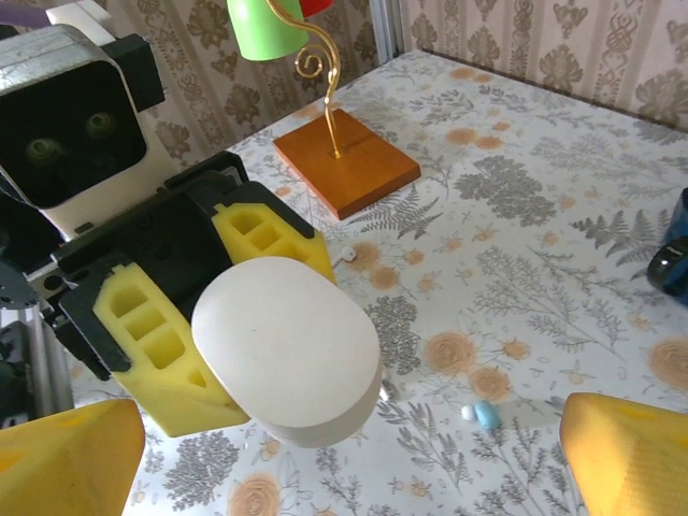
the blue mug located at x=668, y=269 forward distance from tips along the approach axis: 20 centimetres
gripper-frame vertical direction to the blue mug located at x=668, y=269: down
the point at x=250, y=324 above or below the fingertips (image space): above
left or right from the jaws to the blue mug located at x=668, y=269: right
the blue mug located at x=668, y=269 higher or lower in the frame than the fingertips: higher
